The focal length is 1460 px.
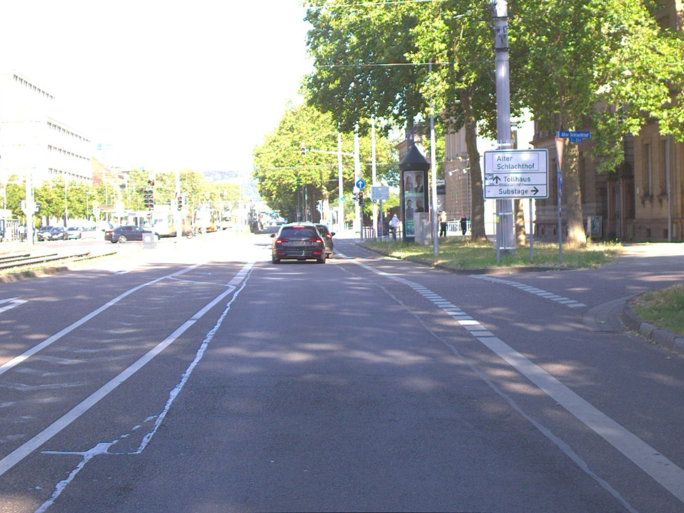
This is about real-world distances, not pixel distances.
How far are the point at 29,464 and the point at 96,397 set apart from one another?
333 cm

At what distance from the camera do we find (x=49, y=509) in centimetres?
777

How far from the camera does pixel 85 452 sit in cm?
961

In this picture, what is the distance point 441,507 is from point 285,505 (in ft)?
2.81

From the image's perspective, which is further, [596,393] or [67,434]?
[596,393]

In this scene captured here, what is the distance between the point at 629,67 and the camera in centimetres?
4292

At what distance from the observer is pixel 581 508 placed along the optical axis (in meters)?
7.98

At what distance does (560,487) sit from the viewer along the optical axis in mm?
8699

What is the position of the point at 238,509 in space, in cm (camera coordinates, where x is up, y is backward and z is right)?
(-134, -779, -55)

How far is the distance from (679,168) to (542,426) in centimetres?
4666

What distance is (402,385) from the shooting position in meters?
13.2

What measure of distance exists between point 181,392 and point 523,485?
473 cm

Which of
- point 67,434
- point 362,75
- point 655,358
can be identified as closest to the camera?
point 67,434

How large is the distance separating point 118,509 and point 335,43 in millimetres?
55165

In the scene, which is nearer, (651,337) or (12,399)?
(12,399)

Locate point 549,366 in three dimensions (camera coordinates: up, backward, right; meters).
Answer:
(-1.12, -14.92, 2.12)

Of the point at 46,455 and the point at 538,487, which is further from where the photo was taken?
the point at 46,455

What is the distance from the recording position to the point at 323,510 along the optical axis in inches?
307

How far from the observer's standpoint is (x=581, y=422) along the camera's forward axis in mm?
11131

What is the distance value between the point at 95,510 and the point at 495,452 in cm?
311

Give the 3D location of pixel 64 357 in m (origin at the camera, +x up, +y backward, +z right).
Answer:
(-1.06, -15.59, -2.95)

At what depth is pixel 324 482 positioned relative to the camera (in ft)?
28.2

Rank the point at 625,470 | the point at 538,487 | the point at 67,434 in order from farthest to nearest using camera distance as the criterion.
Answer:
1. the point at 67,434
2. the point at 625,470
3. the point at 538,487
